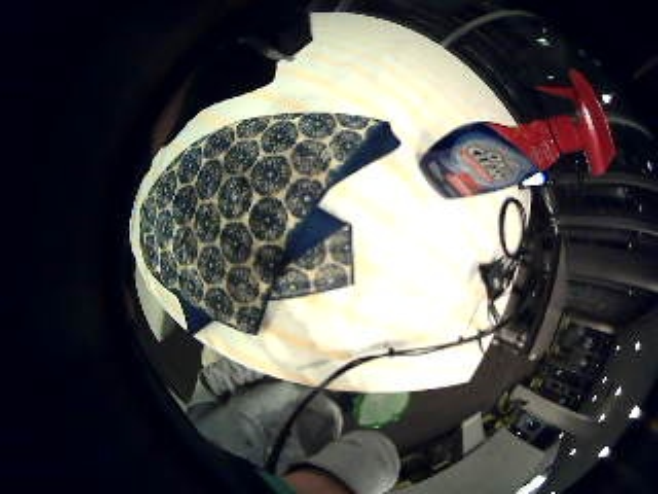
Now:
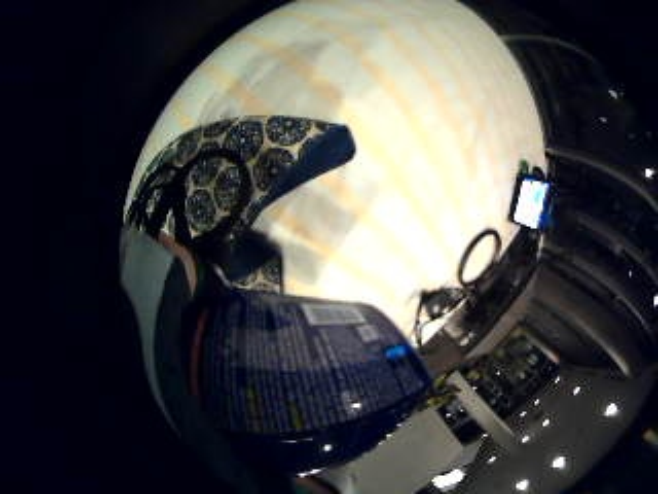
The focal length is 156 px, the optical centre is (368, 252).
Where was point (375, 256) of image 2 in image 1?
[433, 227]
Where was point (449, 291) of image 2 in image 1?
[500, 262]
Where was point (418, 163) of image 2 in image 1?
hidden
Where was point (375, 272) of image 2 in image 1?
[437, 245]
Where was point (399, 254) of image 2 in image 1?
[452, 225]
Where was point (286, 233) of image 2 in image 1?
[357, 208]
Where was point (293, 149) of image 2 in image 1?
[363, 131]
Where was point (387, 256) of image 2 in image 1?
[443, 227]
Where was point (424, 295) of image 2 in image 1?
[482, 269]
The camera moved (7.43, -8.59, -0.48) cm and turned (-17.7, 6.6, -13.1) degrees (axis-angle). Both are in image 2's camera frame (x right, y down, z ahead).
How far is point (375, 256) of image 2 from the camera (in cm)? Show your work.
Same point in image 1: (433, 227)
Lens distortion: small
Without the rotation = (433, 227) rotated by (17.7, -6.6, 13.1) degrees = (427, 191)
Parallax in y = 191 − 256 = -65 px
Pixels from centre = 191 − 252 = -61 px
Depth = (focal length × move down − pixels from centre × move ahead) / parallax = (156 × (-8.59) − (-61) × (-0.48)) / (-65) = (-1340.04 − 29.28) / (-65) = -1369.32 / (-65) = 21.1 cm
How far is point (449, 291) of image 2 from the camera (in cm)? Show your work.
Same point in image 1: (500, 262)
Lens distortion: too large to triangulate
Estimated depth ≈ 29.7 cm
